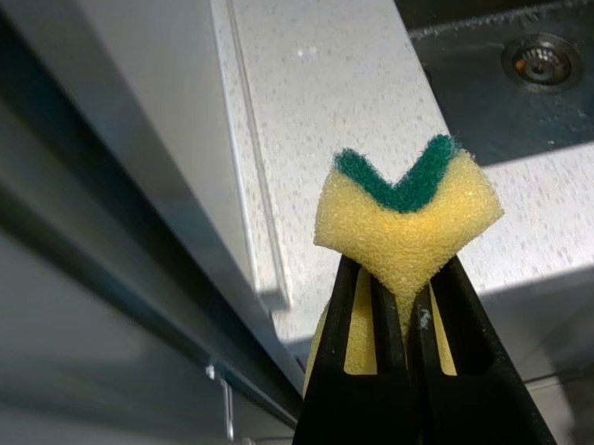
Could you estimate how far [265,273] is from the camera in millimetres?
326

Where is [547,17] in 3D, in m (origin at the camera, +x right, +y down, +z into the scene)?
(0.395, -0.323, 0.771)

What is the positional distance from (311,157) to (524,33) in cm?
53.9

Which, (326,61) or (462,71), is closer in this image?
(326,61)

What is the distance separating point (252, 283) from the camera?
316mm

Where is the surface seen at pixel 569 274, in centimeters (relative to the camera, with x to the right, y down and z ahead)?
(19.7, 3.7, 34.6)

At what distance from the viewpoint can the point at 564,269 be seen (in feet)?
1.123

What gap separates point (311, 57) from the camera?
47.2cm

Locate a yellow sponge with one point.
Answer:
(407,218)

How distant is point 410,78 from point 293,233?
7.09 inches

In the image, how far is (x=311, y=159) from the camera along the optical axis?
0.417 metres

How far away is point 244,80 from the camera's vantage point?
1.526 ft

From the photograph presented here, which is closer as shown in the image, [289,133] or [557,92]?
[289,133]

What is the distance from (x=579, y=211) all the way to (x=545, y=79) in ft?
1.431

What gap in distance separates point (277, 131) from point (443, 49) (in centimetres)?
45.4

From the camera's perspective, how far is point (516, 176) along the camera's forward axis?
1.257 feet

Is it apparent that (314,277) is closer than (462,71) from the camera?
Yes

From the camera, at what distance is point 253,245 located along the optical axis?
1.117 feet
